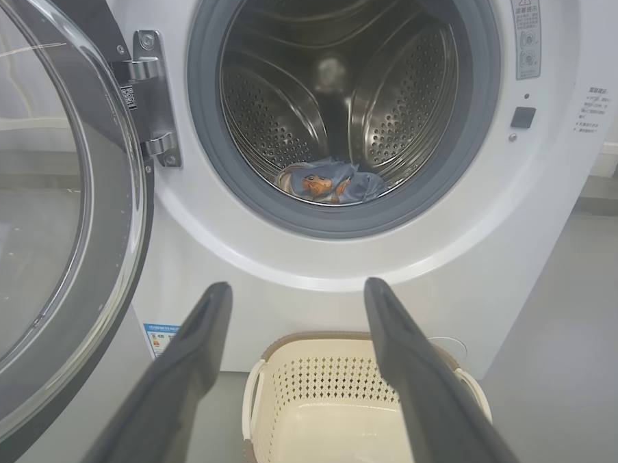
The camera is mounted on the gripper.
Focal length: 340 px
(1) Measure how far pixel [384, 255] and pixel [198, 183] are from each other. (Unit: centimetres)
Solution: 26.8 cm
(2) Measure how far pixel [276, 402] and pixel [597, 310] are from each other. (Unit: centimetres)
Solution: 81.8 cm
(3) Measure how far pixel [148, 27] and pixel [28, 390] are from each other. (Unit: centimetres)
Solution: 34.0 cm
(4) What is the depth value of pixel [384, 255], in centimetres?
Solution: 46.9 cm
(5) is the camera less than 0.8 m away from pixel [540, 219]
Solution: yes
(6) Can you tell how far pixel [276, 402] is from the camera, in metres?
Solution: 0.518 m
